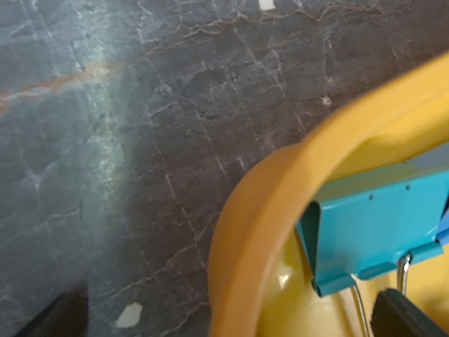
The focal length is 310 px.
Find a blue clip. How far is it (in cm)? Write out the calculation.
Position in the image: (372, 215)
Opposite edges: (302, 246), (445, 203)
Span in the image = sqrt((445 - 302)^2 + (246 - 203)^2) = 149 px
Real span: about 5.1 cm
Distance = focal length * real span / span in the image = 310 * 5.1 / 149 = 10.6 cm
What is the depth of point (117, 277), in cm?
10.2
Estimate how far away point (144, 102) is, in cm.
10.9
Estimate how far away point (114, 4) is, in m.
0.11
